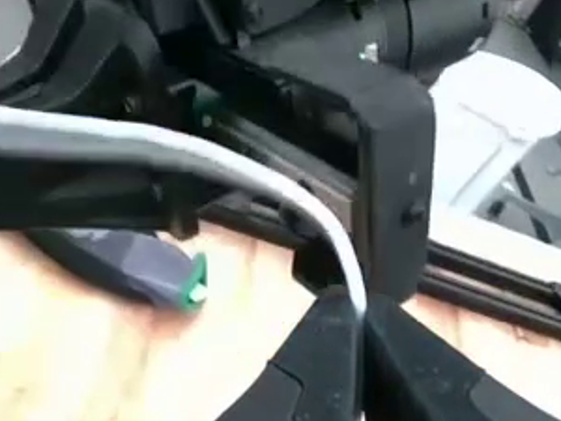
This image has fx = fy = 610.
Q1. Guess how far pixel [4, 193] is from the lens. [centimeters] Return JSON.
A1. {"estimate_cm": 15}

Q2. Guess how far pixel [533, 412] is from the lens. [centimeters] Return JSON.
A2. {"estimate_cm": 6}

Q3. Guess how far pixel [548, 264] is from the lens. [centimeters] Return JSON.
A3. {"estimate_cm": 77}

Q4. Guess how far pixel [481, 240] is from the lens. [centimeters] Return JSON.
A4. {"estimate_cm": 76}

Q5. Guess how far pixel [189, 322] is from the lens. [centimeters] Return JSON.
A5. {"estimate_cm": 51}

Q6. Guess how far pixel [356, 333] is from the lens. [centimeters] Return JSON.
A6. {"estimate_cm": 9}

